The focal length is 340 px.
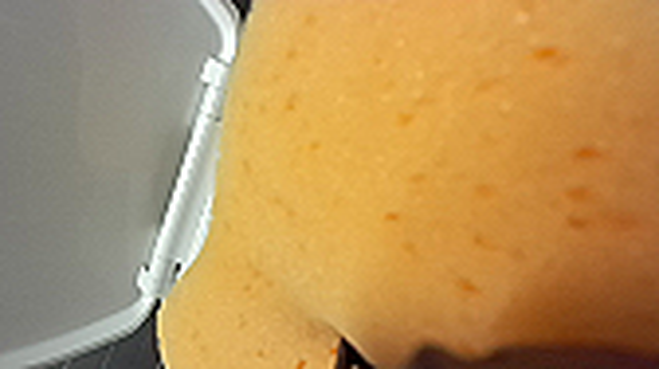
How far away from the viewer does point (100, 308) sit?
0.290 meters

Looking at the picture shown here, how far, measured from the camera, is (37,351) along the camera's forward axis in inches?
10.54

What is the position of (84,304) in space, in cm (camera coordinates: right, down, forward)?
(-19.4, 9.6, 28.0)

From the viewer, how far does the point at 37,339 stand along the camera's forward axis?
10.59 inches

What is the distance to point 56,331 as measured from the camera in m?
0.275

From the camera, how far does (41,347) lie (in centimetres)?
27.0

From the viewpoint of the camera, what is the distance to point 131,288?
0.301 m

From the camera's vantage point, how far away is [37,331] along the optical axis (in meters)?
0.267

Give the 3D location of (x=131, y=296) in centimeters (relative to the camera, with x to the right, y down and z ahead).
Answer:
(-16.8, 9.7, 30.4)

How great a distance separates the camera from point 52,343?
27.2 centimetres

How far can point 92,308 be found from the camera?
0.286 metres
